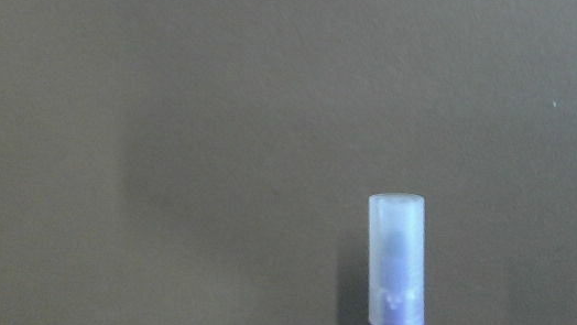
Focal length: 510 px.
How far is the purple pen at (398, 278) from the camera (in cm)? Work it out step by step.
Actual size ≈ 1.5 cm
Edge pixels: (369, 278), (423, 278)
Size in pixels = 423 - 369 = 54 px
Depth = focal length · actual size / size in pixels = 510 · 1.5 / 54 = 14.2 cm
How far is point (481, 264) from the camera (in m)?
0.19
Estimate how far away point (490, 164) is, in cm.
19.0
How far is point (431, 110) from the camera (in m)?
0.19
